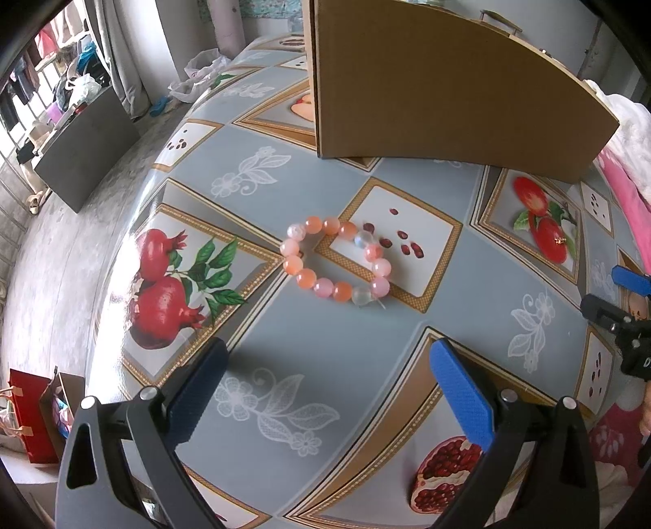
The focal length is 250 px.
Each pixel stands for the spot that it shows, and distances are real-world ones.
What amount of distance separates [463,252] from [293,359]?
0.374 feet

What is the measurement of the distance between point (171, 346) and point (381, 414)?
0.114 metres

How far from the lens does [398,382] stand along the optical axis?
0.108 m

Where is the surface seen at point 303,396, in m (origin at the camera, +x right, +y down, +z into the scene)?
(-0.010, 0.057, 0.107)

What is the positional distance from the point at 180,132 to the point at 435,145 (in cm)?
23.4

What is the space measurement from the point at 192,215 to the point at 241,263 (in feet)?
0.181

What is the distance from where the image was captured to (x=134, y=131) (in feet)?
2.950

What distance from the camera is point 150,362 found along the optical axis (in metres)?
0.111

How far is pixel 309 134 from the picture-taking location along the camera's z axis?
175 millimetres

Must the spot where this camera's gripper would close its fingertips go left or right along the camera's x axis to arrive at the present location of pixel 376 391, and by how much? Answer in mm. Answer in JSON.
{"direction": "right", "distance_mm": 24}

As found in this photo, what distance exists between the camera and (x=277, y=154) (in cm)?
16.6

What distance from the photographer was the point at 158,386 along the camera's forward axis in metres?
0.106

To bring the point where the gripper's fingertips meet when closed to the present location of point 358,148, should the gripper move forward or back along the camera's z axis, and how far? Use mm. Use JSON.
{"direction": "forward", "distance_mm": 23}

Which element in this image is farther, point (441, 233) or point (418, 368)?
point (441, 233)

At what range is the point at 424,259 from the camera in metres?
0.133

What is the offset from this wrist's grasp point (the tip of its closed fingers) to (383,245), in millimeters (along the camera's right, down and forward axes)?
(32, -51, 6)

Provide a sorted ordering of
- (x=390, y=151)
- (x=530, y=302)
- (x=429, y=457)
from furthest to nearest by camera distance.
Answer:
(x=390, y=151), (x=530, y=302), (x=429, y=457)

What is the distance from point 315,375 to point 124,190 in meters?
1.214

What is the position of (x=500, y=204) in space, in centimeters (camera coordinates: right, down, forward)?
(13.1, -5.3, 15.0)

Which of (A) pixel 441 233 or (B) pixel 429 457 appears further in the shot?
(A) pixel 441 233

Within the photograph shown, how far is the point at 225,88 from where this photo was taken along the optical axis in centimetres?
22.1

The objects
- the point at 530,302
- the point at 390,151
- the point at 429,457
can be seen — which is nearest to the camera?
the point at 429,457

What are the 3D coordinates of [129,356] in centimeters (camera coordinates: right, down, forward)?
(-11.9, 5.0, 11.1)

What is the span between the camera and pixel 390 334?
118 mm

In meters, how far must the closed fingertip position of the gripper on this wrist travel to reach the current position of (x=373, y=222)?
0.072

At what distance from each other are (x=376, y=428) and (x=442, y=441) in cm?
3.7

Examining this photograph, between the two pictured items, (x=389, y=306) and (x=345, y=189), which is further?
(x=345, y=189)
